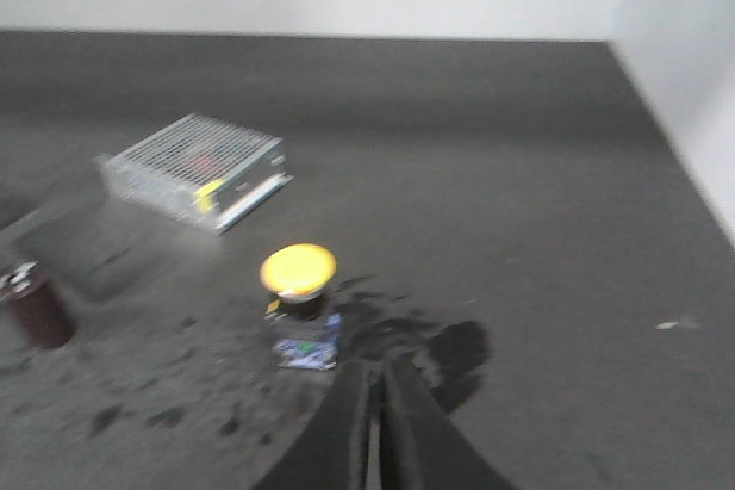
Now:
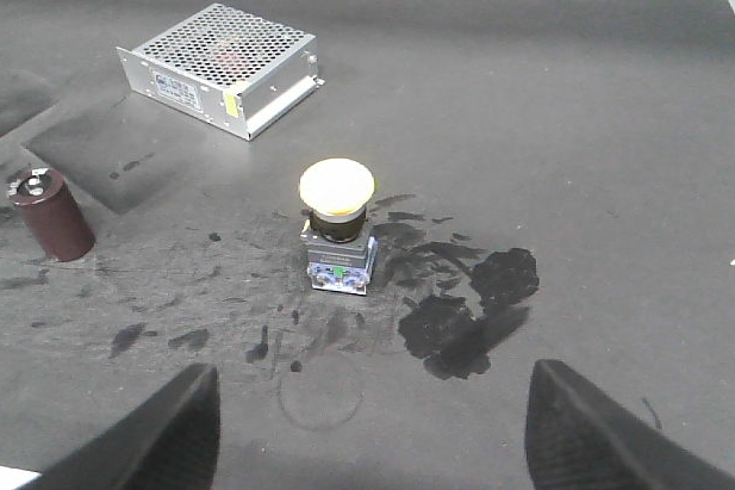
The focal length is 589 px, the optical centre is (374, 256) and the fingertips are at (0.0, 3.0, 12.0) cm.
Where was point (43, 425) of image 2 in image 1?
out of view
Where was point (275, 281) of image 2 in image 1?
[246, 360]
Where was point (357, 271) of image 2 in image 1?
[323, 346]
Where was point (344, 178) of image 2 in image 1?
[305, 261]
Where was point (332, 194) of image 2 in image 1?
[294, 276]
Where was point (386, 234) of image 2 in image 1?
[350, 312]
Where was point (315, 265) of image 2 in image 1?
[283, 342]
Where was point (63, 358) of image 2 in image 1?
[43, 440]
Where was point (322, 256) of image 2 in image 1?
[289, 334]
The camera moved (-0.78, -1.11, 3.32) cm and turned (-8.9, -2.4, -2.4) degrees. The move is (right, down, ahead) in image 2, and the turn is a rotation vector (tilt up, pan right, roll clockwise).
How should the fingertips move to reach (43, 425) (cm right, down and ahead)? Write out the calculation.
Match in image 1: out of view, so can't triangulate
Depth by eye ≈ 29.8 cm
Right of the camera ≈ -16.6 cm
Down from the camera ≈ 8.4 cm
From the fingertips = (right, down, depth) − fingertips = (-16.6, 8.4, 29.8) − (0.0, 3.0, 12.0) = (-16.6, 5.4, 17.8) cm
Is that point where the fingertips would close? no
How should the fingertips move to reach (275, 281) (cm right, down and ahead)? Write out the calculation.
Match in image 1: (246, 360)
Lens distortion: small
Without the rotation = (246, 360) rotated by (8.9, 2.4, 2.4) degrees = (271, 262)
Parallax in y = 262 − 281 = -19 px
Pixels from centre = 262 − 256 = 6 px
Depth = (focal length × move down − pixels from centre × move ahead) ÷ parallax = (589 × (-1.11) − 6 × 3.32) ÷ (-19) = (-653.79 − 19.92) ÷ (-19) = -673.71 ÷ (-19) = 35.5 cm
Right of the camera = (x − centre x) × depth ÷ focal length = (275 − 374) × 35.5 ÷ 589 = -6.0 cm
Down from the camera = (y − centre y) × depth ÷ focal length = (281 − 256) × 35.5 ÷ 589 = 1.5 cm
From the fingertips = (right, down, depth) − fingertips = (-6.0, 1.5, 35.5) − (0.0, 3.0, 12.0) = (-6.0, -1.5, 23.5) cm
Is that point where the fingertips would close? no
